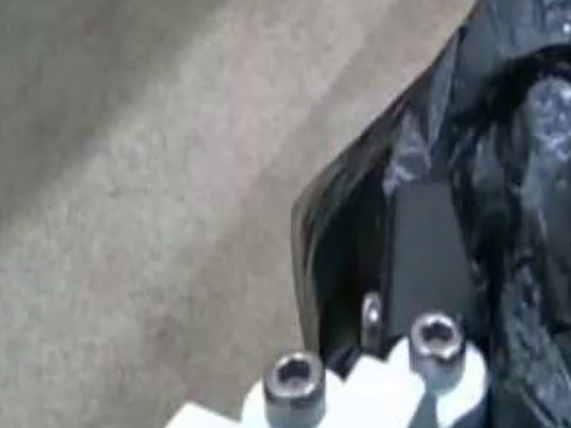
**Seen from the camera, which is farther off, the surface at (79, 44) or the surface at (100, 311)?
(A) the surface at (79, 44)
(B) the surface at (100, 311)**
A

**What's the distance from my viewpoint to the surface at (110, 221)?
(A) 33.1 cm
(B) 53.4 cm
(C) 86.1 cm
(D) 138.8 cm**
B

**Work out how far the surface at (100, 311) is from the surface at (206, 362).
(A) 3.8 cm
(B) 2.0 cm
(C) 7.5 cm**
C

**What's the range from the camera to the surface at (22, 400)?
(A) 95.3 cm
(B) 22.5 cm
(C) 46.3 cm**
C

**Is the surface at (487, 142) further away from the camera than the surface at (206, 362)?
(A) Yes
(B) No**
B

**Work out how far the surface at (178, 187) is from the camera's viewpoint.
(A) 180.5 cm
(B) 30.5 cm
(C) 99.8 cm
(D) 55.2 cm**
D

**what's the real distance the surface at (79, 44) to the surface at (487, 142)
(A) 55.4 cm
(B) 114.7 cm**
A

